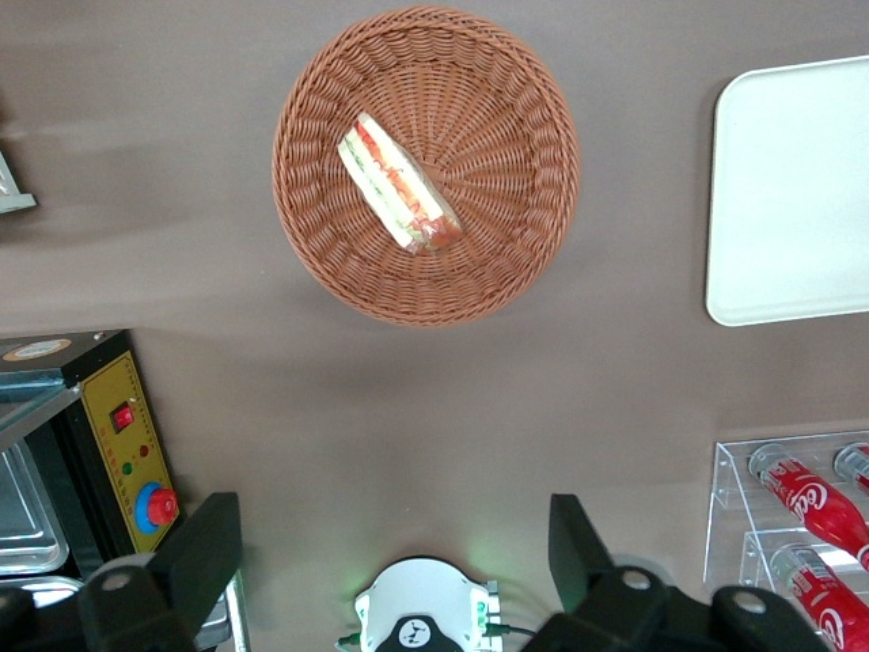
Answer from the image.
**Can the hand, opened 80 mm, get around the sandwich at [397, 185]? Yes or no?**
Yes

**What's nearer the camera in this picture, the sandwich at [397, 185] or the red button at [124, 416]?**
The sandwich

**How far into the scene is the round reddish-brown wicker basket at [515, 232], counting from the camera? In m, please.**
0.553 m

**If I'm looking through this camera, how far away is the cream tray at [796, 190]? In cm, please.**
55.5 cm

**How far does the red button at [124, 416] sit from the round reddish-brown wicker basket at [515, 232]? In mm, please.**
479 mm

